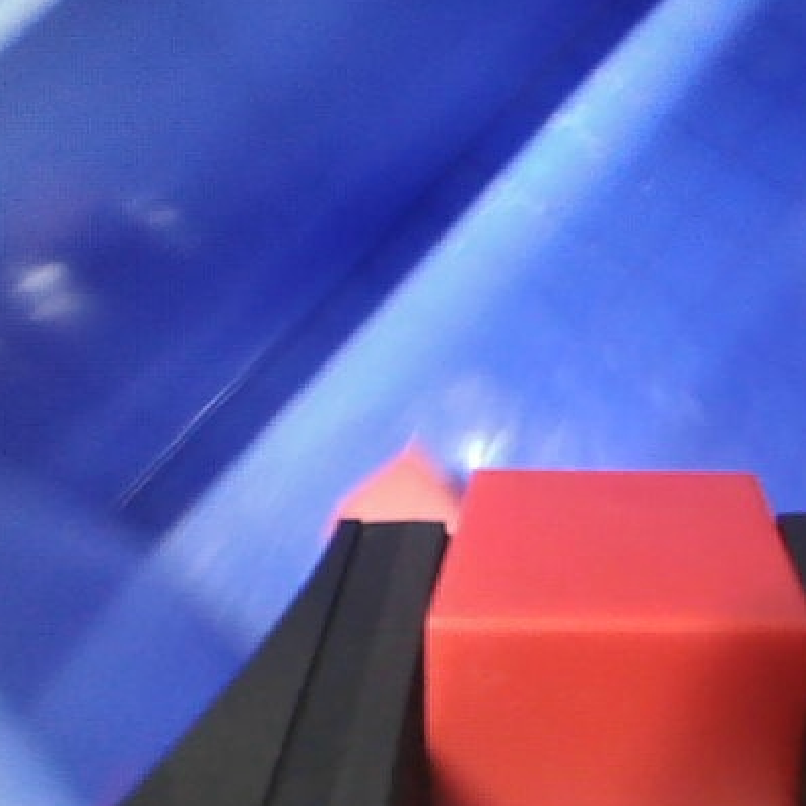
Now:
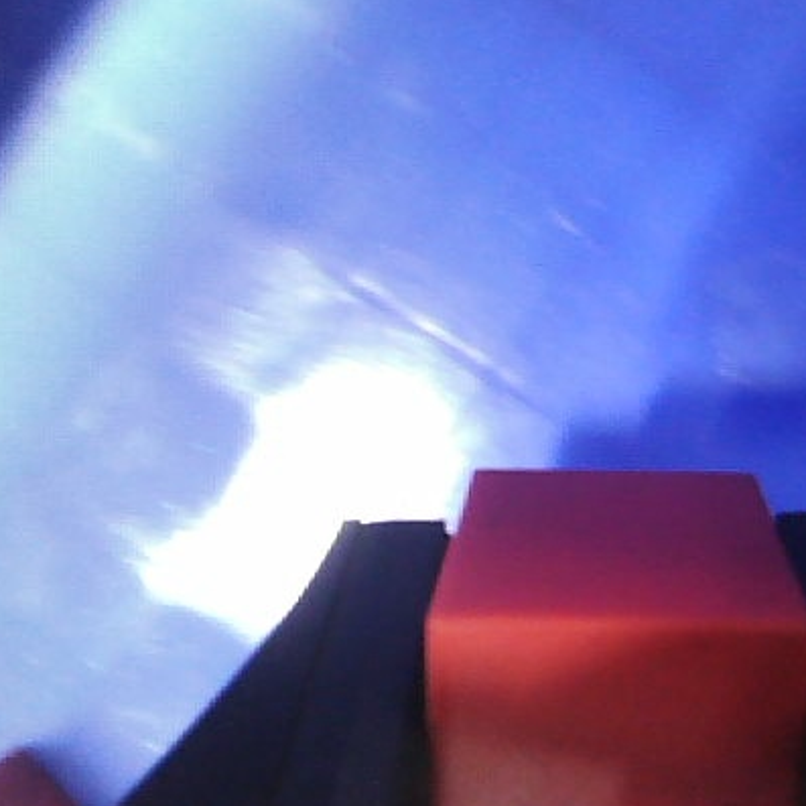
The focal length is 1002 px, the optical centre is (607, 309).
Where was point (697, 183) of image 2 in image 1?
[789, 258]
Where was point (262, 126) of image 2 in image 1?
[578, 227]
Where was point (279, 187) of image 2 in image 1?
[583, 253]
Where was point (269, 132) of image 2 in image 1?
[581, 230]
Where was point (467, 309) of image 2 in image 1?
[672, 310]
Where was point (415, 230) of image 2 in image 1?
[648, 274]
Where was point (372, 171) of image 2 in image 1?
[629, 248]
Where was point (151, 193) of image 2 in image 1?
[522, 254]
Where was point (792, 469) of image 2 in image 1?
out of view
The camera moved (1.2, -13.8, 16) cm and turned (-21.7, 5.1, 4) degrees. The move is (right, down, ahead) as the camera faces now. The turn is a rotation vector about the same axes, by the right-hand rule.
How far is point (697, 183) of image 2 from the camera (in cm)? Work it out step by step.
Same point in image 1: (789, 258)
Lens distortion: small
Corrected for the turn = (789, 258) rotated by (21.7, -5.1, -4) degrees = (692, -158)
Shift in y = -158 - 183 = -341 px
Pixels from centre = -158 - 309 = -467 px
Depth = (focal length × move down - pixels from centre × move ahead) / shift = (1002 × (-13.8) - (-467) × 16) / (-341) = (-13827.6 - (-7472)) / (-341) = -6355.6 / (-341) = 18.6 cm
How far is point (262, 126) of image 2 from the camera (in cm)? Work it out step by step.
Same point in image 1: (578, 227)
Lens distortion: small
Corrected for the turn = (578, 227) rotated by (21.7, -5.1, -4) degrees = (458, -184)
Shift in y = -184 - 126 = -310 px
Pixels from centre = -184 - 309 = -493 px
Depth = (focal length × move down - pixels from centre × move ahead) / shift = (1002 × (-13.8) - (-493) × 16) / (-310) = (-13827.6 - (-7888)) / (-310) = -5939.6 / (-310) = 19.2 cm
